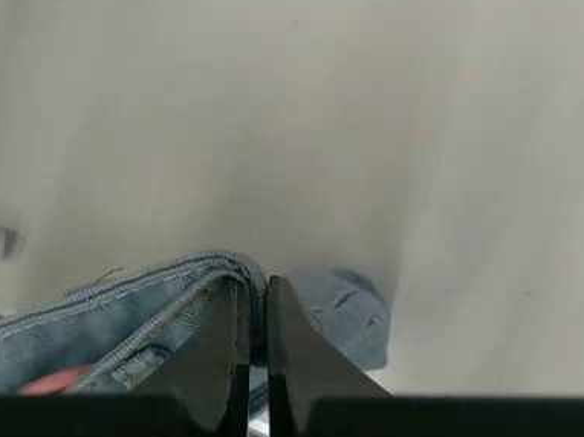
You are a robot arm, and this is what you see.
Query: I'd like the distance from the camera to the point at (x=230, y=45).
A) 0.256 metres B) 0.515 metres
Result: B)
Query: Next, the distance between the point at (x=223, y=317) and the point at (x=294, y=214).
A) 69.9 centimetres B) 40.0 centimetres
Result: B)
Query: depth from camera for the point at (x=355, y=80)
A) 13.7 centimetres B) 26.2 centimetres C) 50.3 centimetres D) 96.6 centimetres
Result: C)
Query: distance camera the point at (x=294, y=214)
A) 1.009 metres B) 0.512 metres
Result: B)
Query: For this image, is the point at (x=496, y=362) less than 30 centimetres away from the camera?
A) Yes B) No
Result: B)
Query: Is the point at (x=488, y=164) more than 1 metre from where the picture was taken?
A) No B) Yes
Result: A)
